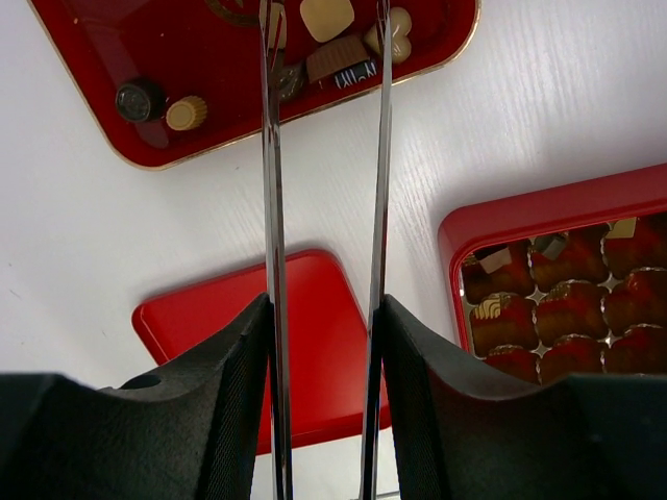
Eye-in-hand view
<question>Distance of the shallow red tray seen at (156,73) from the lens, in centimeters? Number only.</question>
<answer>26.0</answer>
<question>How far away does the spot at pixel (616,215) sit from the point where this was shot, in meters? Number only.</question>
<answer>0.221</answer>
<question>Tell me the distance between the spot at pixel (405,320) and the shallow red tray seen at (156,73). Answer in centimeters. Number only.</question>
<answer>24.0</answer>
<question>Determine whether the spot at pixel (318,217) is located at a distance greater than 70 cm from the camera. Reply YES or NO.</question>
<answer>NO</answer>
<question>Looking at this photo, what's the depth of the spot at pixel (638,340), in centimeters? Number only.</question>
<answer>29.5</answer>
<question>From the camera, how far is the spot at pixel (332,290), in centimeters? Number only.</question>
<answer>31.5</answer>
